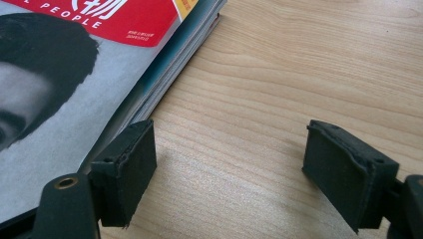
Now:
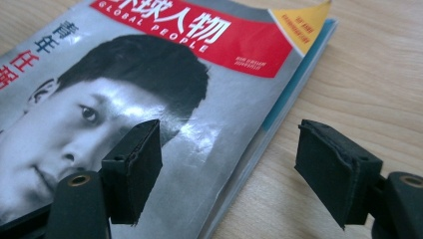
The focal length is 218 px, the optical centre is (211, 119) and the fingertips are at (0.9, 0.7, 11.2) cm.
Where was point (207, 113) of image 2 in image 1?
[91, 87]
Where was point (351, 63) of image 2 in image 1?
[245, 32]
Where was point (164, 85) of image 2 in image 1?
[50, 63]
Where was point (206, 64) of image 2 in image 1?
[97, 39]
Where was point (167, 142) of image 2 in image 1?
[45, 122]
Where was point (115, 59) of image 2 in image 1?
out of view
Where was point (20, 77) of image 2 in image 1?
out of view
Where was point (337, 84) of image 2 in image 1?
[230, 51]
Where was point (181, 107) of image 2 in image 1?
[64, 84]
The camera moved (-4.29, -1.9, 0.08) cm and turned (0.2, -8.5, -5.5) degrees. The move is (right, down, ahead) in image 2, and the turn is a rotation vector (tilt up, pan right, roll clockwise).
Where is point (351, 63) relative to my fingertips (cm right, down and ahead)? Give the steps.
In image 1: (245, 32)
Lens distortion: small
With the camera's turn undone = (245, 32) rotated by (-0.2, 8.5, 5.5) degrees = (288, 35)
Shift in x = 288 − 351 = -63 px
Pixels from centre = 288 − 211 = 77 px
Depth = (focal length × move right − pixels from centre × move ahead) / shift = (218 × (-4.29) − 77 × 0.08) / (-63) = (-935.22 − 6.16) / (-63) = -941.38 / (-63) = 14.9 cm
Right of the camera = (x − centre x) × depth / focal length = (351 − 211) × 14.9 / 218 = 9.6 cm
Down from the camera = (y − centre y) × depth / focal length = (63 − 119) × 14.9 / 218 = -3.8 cm
From the fingertips = (right, down, depth) − fingertips = (9.6, -3.8, 14.9) − (0.9, 0.7, 11.2) = (8.7, -4.5, 3.7) cm
Would closing now pinch that exact spot? no
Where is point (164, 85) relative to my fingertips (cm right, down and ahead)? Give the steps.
In image 1: (50, 63)
Lens distortion: small
With the camera's turn undone = (50, 63) rotated by (-0.2, 8.5, 5.5) degrees = (101, 56)
Shift in x = 101 − 164 = -63 px
Pixels from centre = 101 − 211 = -110 px
Depth = (focal length × move right − pixels from centre × move ahead) / shift = (218 × (-4.29) − (-110) × 0.08) / (-63) = (-935.22 − (-8.8)) / (-63) = -926.42 / (-63) = 14.7 cm
Right of the camera = (x − centre x) × depth / focal length = (164 − 211) × 14.7 / 218 = -3.2 cm
Down from the camera = (y − centre y) × depth / focal length = (85 − 119) × 14.7 / 218 = -2.3 cm
From the fingertips = (right, down, depth) − fingertips = (-3.2, -2.3, 14.7) − (0.9, 0.7, 11.2) = (-4.1, -3.0, 3.5) cm
Would closing now pinch that exact spot? no
